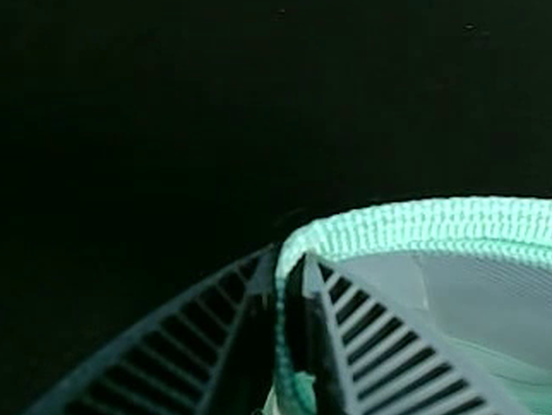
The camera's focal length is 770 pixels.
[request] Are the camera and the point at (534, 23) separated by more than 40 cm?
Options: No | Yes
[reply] No
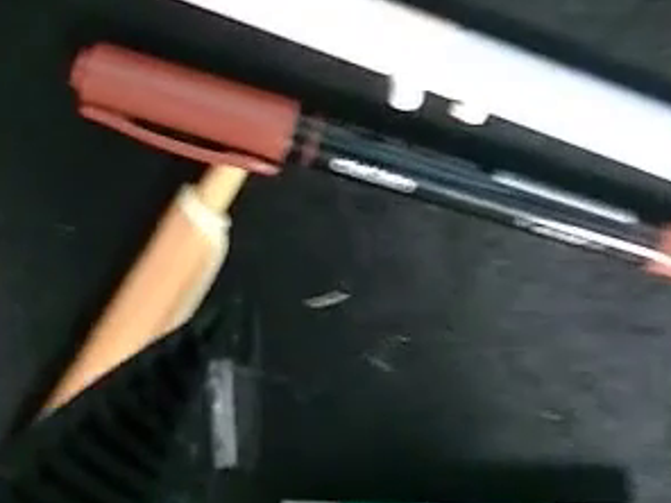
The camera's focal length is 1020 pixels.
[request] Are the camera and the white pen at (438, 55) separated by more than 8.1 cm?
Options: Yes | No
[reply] Yes
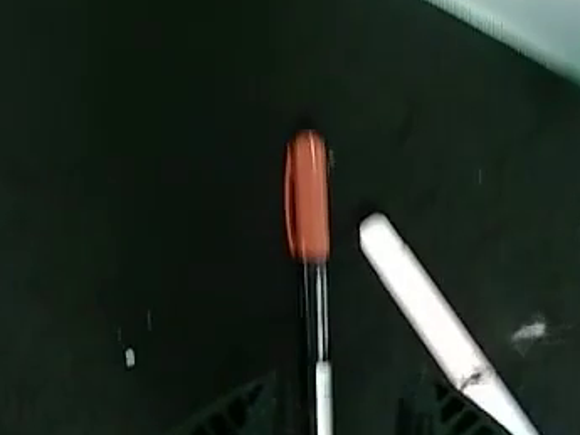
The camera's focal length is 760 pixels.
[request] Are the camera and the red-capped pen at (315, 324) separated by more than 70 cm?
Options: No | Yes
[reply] No
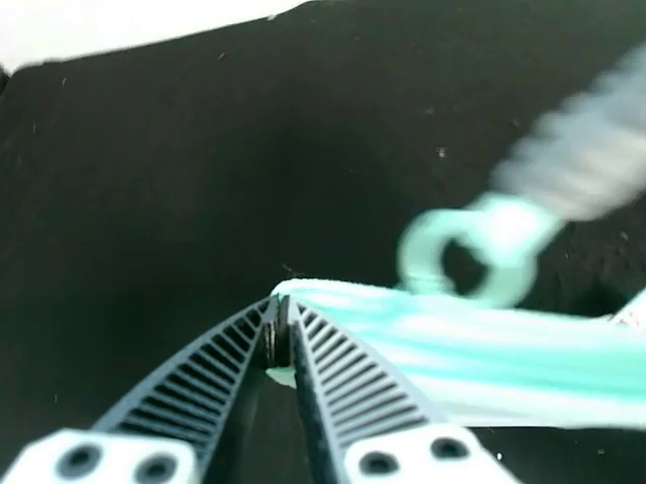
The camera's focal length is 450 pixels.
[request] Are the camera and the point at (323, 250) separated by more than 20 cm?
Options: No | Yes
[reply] Yes
